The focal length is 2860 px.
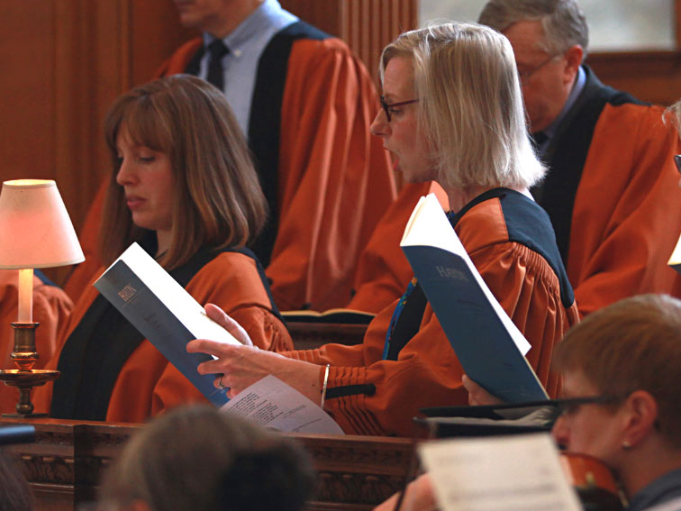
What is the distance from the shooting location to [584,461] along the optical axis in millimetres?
3663

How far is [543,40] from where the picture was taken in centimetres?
826

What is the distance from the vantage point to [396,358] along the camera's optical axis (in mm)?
5556

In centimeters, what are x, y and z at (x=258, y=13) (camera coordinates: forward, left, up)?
(954, 27, 80)

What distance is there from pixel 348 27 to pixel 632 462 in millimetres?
7194

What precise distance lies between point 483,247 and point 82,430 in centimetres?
85

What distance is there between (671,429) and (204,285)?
9.54 feet

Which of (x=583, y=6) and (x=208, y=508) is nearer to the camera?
(x=208, y=508)

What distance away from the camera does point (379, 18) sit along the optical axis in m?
10.8

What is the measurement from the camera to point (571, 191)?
27.1ft

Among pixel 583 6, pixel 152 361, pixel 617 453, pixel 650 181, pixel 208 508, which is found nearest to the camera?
pixel 208 508

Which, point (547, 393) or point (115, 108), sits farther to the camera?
point (115, 108)

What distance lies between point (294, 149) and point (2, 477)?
181 inches

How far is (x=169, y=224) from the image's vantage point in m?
6.81

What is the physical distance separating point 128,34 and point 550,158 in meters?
2.94

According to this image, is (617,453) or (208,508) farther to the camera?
(617,453)

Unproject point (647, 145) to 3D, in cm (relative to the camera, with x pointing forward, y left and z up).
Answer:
(831, -89, 32)

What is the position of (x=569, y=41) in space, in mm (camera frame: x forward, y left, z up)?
(8369, -671, 625)

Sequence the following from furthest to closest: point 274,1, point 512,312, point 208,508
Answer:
point 274,1
point 512,312
point 208,508

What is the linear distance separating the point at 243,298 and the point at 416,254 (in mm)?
1994

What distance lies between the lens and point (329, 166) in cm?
910

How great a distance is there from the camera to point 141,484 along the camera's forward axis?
2.80 metres

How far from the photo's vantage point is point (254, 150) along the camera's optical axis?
30.7 ft
